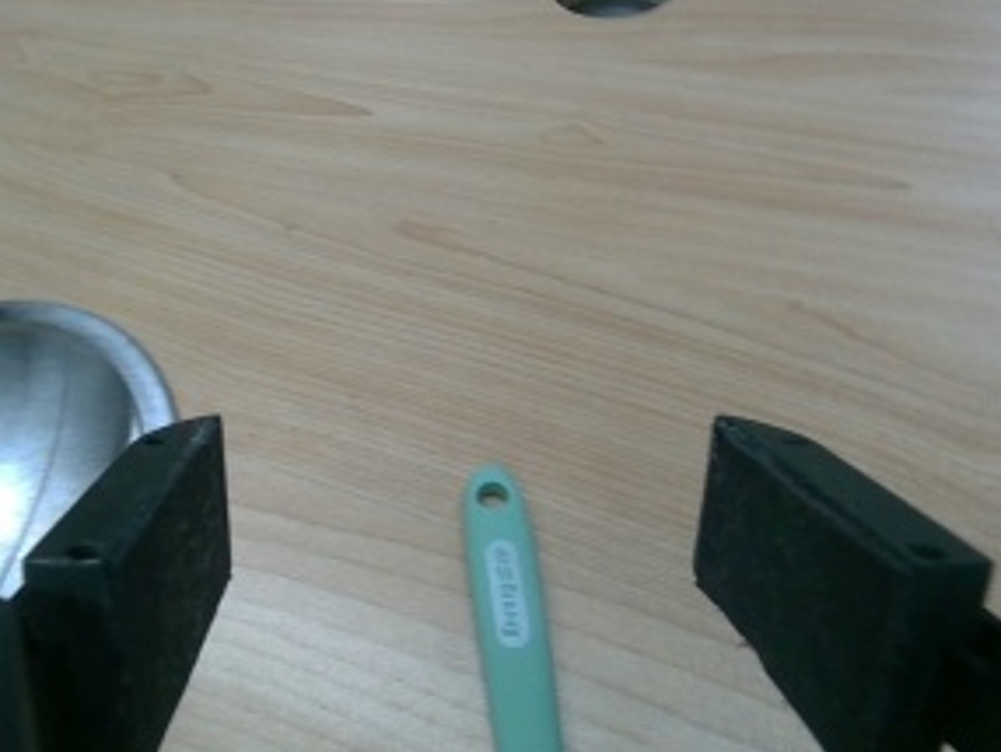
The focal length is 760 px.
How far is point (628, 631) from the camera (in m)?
0.163
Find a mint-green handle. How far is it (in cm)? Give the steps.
Location: (523, 655)
Edge pixels: (482, 657), (552, 647)
Apparent span = sqrt((552 - 482)^2 + (657 - 647)^2) = 71 px
Real span: about 1.5 cm
Distance = focal length * real span / apparent span = 760 * 1.5 / 71 = 16.1 cm
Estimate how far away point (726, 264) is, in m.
0.217
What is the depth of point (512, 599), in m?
0.163
